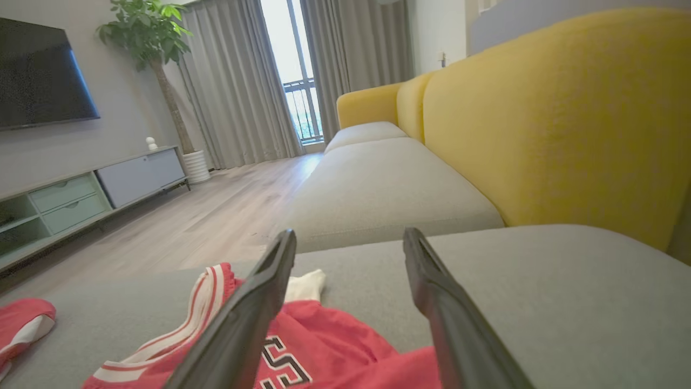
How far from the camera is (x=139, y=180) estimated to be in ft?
7.431

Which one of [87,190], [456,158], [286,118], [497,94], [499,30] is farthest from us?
[286,118]

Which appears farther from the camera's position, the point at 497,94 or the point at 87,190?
the point at 87,190

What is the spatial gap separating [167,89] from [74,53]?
81.5cm

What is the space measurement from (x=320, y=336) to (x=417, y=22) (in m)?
3.298

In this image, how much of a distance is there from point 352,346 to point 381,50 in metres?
3.669

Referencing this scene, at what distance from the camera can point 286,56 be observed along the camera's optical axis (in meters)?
3.461

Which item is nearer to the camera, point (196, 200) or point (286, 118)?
point (196, 200)

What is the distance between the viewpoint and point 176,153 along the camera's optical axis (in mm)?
2754

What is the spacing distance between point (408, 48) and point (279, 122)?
1.880 metres

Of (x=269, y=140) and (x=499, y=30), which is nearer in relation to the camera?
(x=499, y=30)

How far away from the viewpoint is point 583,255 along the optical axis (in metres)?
0.337

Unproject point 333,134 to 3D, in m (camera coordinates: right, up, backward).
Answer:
(-0.167, 1.119, -3.619)

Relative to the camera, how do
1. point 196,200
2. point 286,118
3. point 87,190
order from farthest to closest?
point 286,118 → point 196,200 → point 87,190

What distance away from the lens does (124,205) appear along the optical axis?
2.102 metres

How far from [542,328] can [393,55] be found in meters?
3.637

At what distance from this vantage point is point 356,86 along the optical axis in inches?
132.77

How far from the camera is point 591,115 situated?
17.01 inches

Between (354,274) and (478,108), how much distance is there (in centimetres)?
60.4

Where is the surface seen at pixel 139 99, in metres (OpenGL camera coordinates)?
(-2.235, 1.263, -2.797)

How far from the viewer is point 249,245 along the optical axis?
1.406 metres

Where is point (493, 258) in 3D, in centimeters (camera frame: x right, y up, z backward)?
(19.9, -5.7, -35.6)

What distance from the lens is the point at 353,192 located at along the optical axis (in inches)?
29.32
